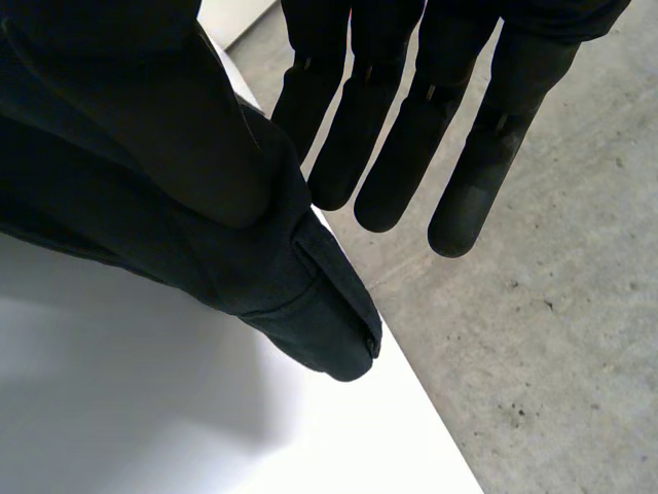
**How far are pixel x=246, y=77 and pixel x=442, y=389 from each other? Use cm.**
62.3 centimetres

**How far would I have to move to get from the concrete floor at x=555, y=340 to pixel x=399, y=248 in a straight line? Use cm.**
20.6 centimetres

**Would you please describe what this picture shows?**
The black fingers of a robotic hand are seen close up beside a piece of dark fabric on a white surface, with a grey concrete floor below.

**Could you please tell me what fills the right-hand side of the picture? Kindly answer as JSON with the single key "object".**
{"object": "concrete floor"}

